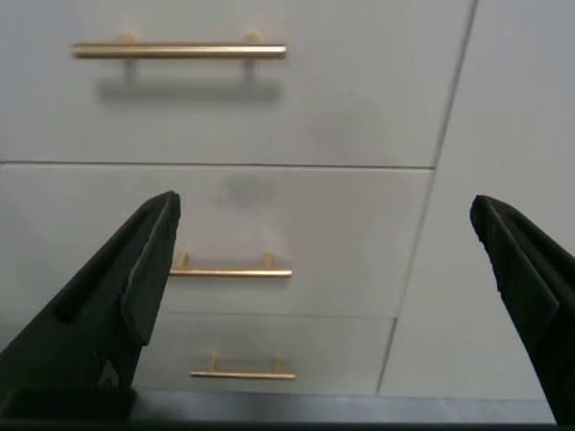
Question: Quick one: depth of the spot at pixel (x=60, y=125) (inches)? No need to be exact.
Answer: 14 inches.

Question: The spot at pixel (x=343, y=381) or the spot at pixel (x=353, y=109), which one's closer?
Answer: The spot at pixel (x=353, y=109).

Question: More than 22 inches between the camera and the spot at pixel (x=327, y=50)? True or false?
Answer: False.

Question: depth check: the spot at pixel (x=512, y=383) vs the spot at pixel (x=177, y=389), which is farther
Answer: The spot at pixel (x=177, y=389).

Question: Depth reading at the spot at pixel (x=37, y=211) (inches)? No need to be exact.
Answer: 17 inches.

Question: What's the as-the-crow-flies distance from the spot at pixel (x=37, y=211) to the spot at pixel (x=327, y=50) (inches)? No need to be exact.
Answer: 14 inches.

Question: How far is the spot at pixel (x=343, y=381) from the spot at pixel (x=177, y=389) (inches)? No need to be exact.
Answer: 13 inches.

